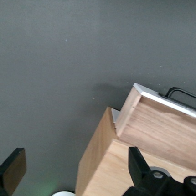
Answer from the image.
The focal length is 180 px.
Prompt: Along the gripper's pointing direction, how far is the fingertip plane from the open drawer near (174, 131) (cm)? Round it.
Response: Close to 31 centimeters.

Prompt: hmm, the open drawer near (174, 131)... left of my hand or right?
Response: The open drawer near (174, 131)? right.

